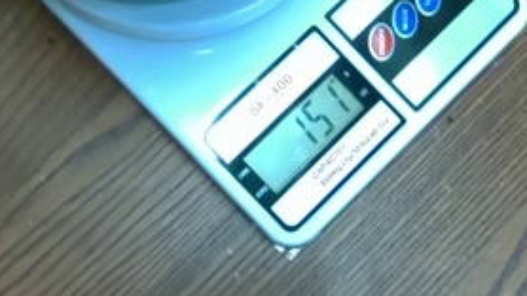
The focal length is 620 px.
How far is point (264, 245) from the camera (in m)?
0.264
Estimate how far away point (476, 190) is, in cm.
26.8
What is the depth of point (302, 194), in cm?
25.1
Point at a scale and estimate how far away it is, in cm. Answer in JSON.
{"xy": [294, 73], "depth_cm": 25.5}
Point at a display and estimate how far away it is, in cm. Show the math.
Position in the image: (311, 124)
Edge pixels: (260, 176), (347, 89)
Span in pixels = √((347 − 260)² + (176 − 89)²) = 123 px
Actual span ≈ 5.1 cm
Depth = focal length × actual span / span in pixels = 620 × 5.1 / 123 = 25.7 cm
